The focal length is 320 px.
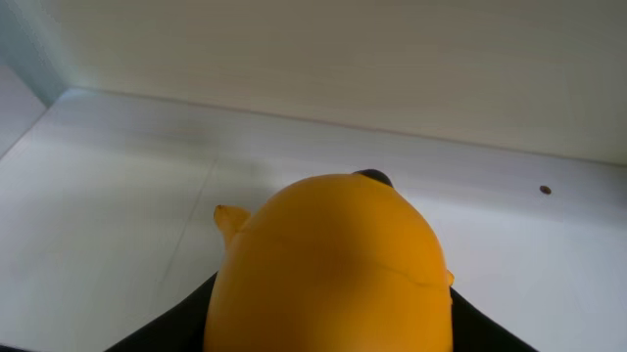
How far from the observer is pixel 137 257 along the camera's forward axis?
0.20 meters

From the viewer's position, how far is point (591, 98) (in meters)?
0.22

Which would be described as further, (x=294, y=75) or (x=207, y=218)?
(x=294, y=75)

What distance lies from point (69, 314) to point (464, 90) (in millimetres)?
291

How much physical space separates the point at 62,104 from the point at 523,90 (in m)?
0.37

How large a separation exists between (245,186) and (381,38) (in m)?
0.14

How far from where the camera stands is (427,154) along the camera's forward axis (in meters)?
0.26

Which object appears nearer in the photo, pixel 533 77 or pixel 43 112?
pixel 533 77

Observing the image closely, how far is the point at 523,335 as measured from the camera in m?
0.18

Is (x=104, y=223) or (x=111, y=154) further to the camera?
(x=111, y=154)

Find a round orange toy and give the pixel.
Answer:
[333,264]

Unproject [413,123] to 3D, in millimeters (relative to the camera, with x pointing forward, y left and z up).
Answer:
(260, -88, 44)

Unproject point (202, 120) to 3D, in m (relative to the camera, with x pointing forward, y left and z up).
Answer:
(0.267, 0.088, 0.047)

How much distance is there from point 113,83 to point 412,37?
0.25 metres

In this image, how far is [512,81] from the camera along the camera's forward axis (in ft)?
0.71

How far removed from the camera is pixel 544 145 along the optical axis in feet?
0.84

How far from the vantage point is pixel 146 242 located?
20.5 cm

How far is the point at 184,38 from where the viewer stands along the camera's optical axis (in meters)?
0.23
